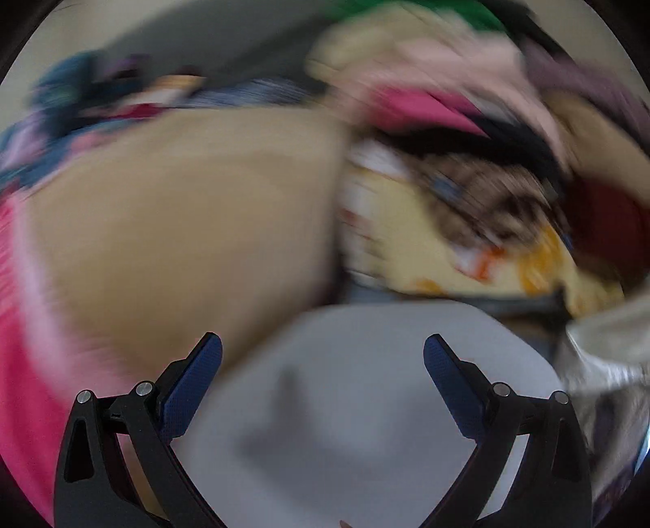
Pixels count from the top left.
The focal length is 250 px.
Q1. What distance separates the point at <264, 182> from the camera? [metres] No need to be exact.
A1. Its depth is about 0.28 metres.

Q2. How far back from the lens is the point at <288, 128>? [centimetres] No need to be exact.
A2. I'd estimate 39 centimetres.

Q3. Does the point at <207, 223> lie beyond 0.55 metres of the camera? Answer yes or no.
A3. no

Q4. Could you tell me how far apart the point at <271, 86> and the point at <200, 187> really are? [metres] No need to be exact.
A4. Around 0.58 metres.

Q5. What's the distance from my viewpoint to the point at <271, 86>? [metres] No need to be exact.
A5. Maybe 0.61 metres.

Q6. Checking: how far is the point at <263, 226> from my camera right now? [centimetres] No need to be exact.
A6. Maybe 24 centimetres.

